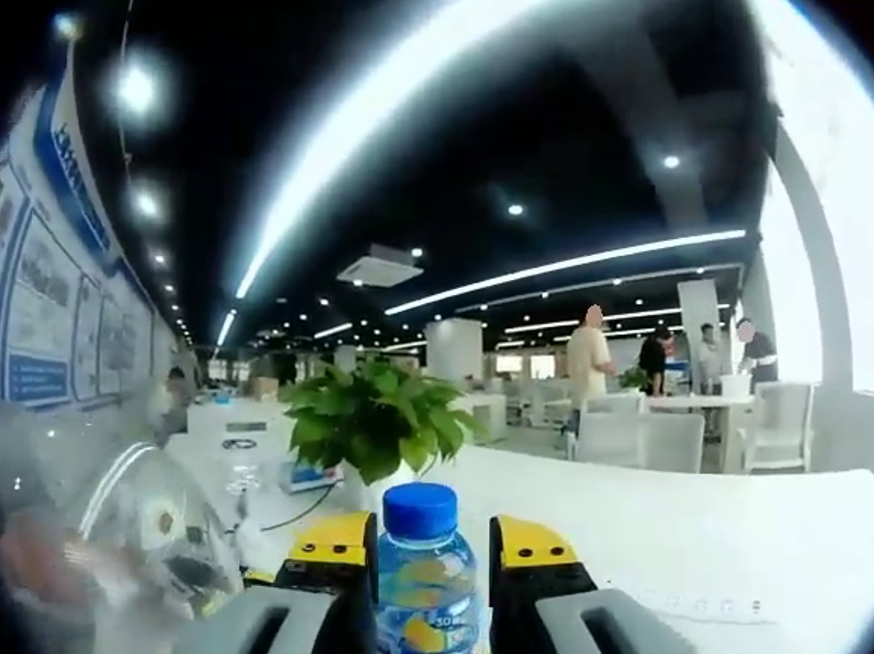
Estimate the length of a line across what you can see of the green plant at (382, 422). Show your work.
Physical size ≈ 20.2 cm
Endpoints: (374, 360), (390, 472)
Size in pixels = √((390 − 374)² + (472 − 360)²) = 113 px
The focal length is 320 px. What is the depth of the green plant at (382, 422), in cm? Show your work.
Depth = focal length × physical size ÷ size in pixels = 320 × 20.2 ÷ 113 = 57.2 cm
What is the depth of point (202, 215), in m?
2.483
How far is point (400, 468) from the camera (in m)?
0.587
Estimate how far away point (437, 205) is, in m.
2.881
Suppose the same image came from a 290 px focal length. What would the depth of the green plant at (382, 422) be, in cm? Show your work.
Depth = focal length × physical size ÷ size in pixels = 290 × 20.2 ÷ 113 = 51.8 cm
